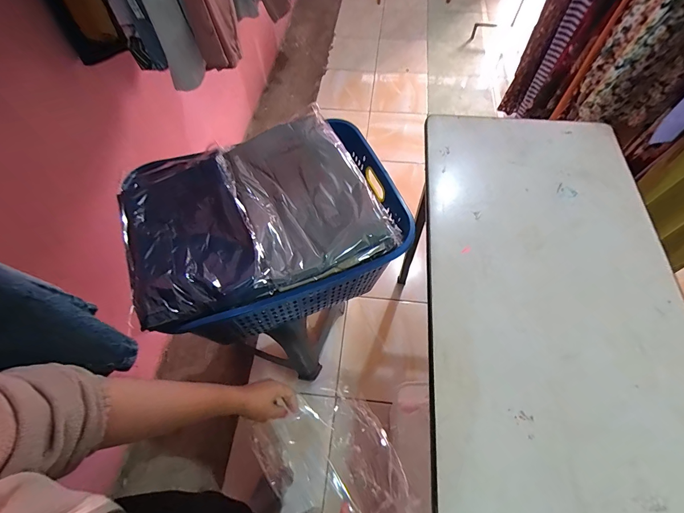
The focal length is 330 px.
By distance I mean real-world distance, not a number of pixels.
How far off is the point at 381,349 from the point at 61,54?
1.240m

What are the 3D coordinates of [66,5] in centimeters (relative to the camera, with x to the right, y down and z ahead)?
(-49.7, -45.3, 59.7)

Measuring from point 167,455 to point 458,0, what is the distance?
2.957 meters

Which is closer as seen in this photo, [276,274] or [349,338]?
[276,274]

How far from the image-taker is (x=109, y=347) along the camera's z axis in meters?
0.411

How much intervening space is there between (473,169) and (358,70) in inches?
63.70

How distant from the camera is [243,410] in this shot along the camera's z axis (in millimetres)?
510

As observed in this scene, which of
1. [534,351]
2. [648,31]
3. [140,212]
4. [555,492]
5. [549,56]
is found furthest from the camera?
[549,56]

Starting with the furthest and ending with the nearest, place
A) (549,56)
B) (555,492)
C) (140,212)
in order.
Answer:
(549,56) → (140,212) → (555,492)

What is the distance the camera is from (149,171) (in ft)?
2.330

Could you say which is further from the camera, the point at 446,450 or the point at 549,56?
the point at 549,56

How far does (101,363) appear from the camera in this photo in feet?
1.354

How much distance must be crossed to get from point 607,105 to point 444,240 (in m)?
0.729

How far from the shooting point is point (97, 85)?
0.846 metres

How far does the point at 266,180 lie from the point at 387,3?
7.349ft

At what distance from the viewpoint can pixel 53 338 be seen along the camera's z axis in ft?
1.164

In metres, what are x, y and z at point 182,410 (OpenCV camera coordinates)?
(-0.211, 0.204, 0.437)

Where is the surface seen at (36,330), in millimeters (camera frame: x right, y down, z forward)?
(-311, 75, 336)

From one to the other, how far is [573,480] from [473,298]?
29.0 centimetres

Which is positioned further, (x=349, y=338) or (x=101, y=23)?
(x=349, y=338)

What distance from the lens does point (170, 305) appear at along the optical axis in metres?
0.547

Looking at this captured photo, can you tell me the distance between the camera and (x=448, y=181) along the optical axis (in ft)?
2.388

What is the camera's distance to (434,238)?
65.8 centimetres
